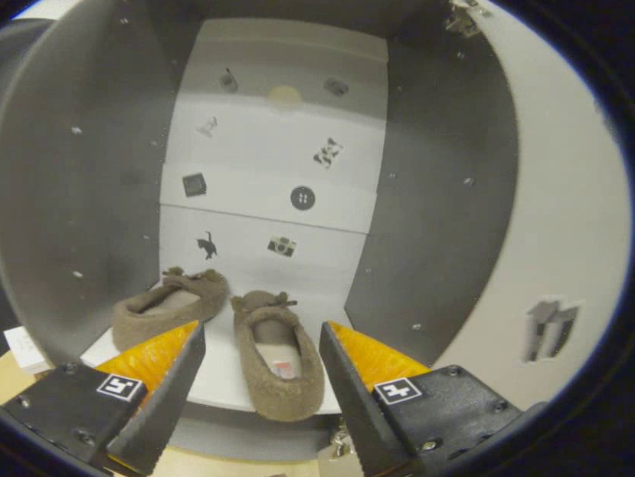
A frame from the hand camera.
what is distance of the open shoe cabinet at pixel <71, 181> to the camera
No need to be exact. 13 cm.
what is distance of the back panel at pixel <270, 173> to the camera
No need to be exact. 35 cm.
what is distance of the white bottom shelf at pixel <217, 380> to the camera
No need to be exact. 20 cm.
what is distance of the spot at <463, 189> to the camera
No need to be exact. 19 cm.
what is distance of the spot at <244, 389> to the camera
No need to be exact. 20 cm.
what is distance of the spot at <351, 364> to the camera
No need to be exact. 10 cm.
